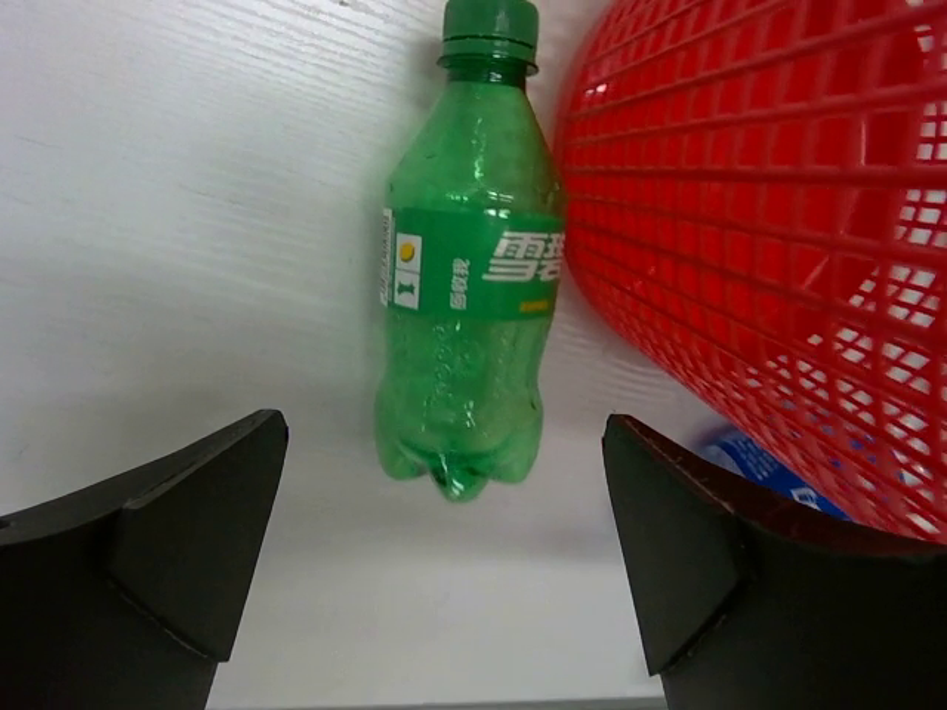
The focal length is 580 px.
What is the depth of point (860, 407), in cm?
11.0
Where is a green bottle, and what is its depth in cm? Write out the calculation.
Pixel: (471, 266)
Edges: (385, 245), (560, 254)
Span in the image = √((560 − 385)² + (254 − 245)²) = 175 px
Real span ≈ 5.5 cm
Distance = focal length × real span ÷ span in the image = 580 × 5.5 ÷ 175 = 18.2 cm
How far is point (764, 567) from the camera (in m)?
0.07
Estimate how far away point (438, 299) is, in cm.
17.5
